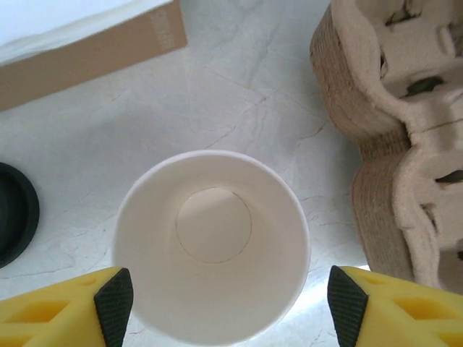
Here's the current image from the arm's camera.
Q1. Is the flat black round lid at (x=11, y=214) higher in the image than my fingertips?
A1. yes

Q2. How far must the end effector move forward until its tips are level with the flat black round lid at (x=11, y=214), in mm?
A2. 114

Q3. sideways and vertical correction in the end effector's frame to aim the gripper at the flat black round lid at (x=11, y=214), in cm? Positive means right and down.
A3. [-16.7, 5.1]

